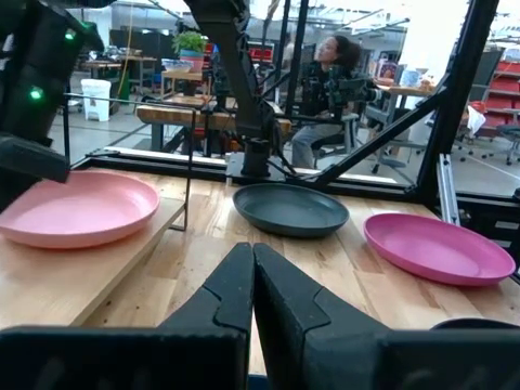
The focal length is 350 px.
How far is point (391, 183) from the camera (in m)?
0.806
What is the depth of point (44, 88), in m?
0.299
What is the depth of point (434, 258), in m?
0.522
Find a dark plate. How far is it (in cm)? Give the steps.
Position in the image: (289, 210)
Endpoints: (235, 201), (345, 221)
Size in the image = sqrt((345 - 235)^2 + (221 - 201)^2) = 112 px
Actual size: about 18.8 cm
Depth = focal length * actual size / size in the image = 350 * 18.8 / 112 = 58.8 cm
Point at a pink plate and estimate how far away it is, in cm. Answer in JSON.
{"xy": [82, 212], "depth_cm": 46.2}
